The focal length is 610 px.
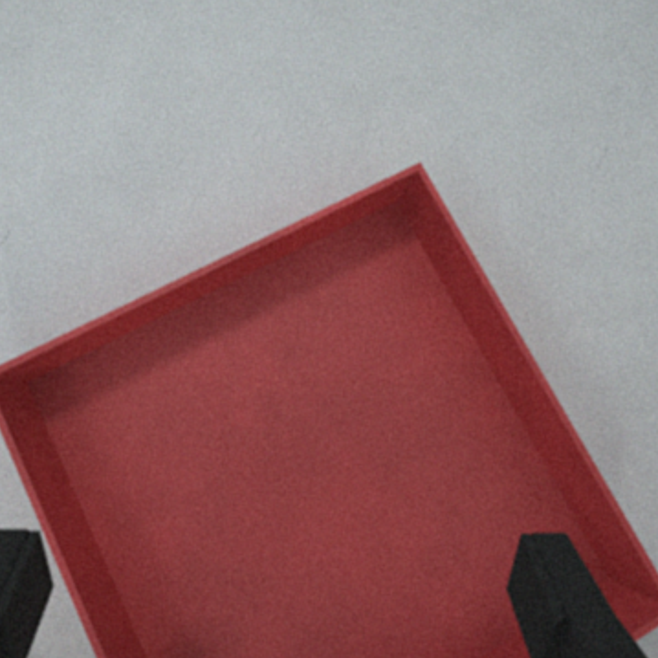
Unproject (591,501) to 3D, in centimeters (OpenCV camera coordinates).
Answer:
(9.9, 6.5, 24.7)

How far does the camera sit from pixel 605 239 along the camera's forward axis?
0.29 meters

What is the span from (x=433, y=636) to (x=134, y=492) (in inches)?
5.22

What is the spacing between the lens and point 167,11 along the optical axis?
278 mm

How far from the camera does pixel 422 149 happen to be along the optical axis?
0.28 m

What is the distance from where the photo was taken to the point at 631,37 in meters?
0.30

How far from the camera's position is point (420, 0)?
0.964ft

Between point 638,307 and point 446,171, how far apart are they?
10.7 centimetres

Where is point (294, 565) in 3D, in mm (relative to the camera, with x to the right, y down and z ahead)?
(-15, 94, 254)

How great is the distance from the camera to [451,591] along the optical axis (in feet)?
0.85

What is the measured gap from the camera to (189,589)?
0.815 feet

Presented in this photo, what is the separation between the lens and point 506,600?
0.26 metres
